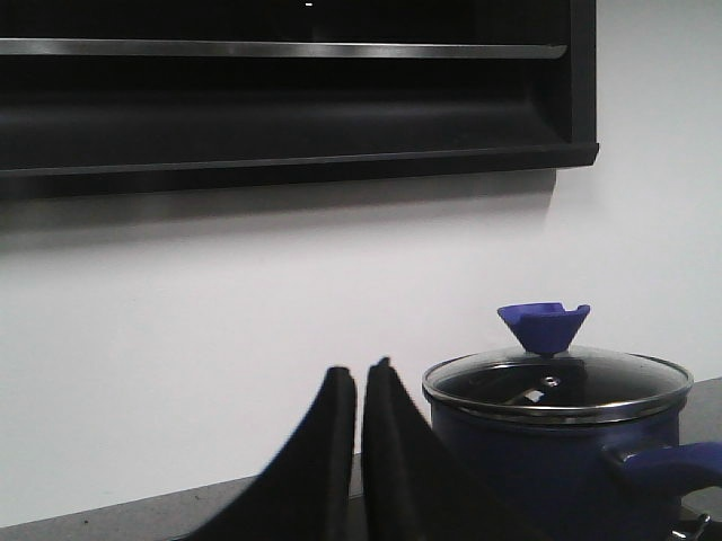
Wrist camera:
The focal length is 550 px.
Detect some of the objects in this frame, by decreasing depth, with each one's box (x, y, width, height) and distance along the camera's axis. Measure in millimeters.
black wall shelf: [0, 0, 598, 198], 503 mm
glass pot lid: [423, 303, 270, 121], 343 mm
dark blue cooking pot: [424, 303, 298, 238], 301 mm

